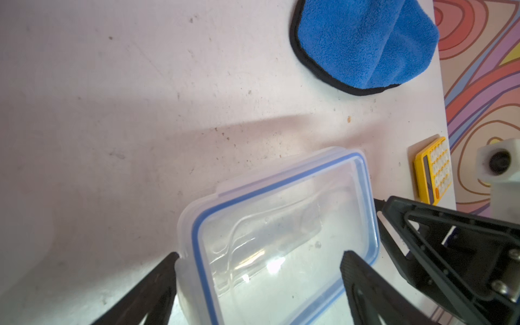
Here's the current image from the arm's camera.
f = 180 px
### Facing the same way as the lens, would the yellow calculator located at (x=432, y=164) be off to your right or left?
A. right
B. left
A.

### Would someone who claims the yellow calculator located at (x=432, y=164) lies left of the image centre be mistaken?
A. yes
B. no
A.

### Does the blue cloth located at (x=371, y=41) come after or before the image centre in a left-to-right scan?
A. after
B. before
A.

